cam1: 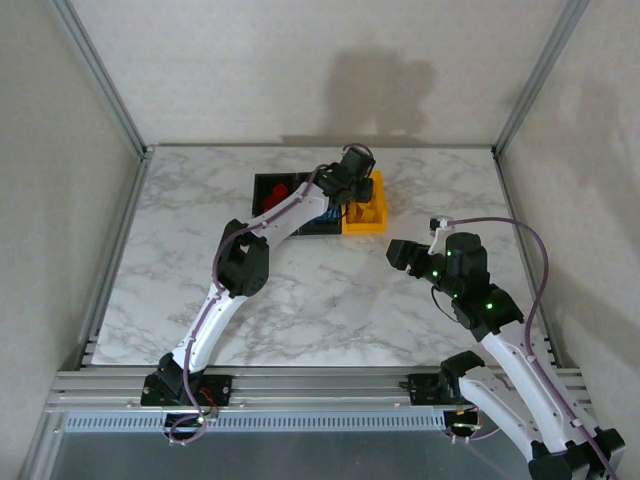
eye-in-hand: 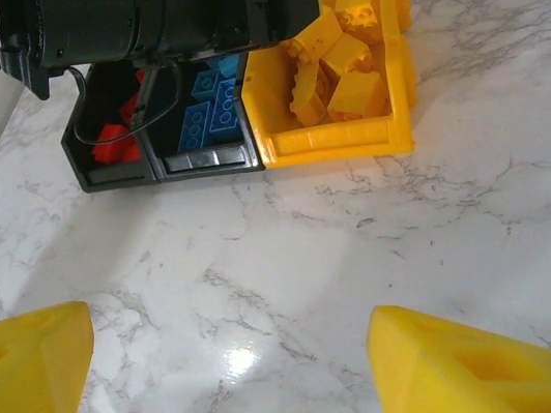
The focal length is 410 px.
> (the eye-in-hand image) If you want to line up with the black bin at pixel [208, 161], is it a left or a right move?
My answer: left.
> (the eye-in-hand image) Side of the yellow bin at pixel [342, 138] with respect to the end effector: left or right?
Easy: right.
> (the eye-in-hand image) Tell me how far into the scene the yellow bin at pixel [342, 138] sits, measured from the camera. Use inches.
It's roughly 12.3 inches from the lens.
